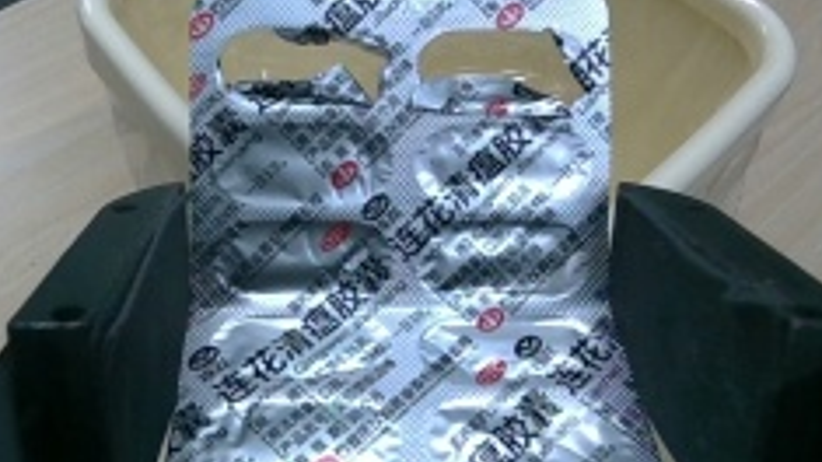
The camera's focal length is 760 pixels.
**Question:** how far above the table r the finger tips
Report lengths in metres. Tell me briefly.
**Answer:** The drop is 0.192 metres.

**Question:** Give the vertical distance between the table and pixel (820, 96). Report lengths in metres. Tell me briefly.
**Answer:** Its height is 0.000 metres.

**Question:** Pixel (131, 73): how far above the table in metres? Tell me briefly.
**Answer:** Its height is 0.152 metres.

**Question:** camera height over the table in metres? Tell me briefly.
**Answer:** It's 0.287 metres up.

